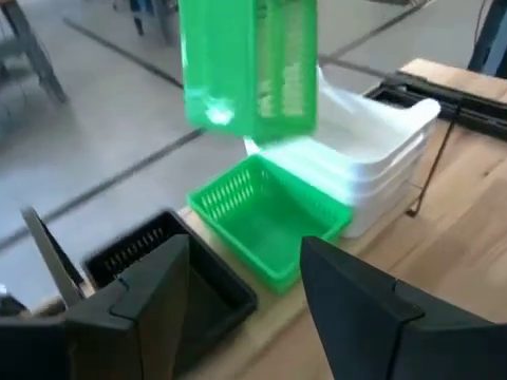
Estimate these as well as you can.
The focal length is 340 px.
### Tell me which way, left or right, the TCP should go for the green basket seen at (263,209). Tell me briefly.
Right, no doubt.

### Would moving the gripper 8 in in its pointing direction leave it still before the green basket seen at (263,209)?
Yep

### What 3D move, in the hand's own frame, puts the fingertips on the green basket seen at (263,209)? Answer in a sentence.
Move the gripper 1.9 in right, 5.0 in down and 13.4 in forward.

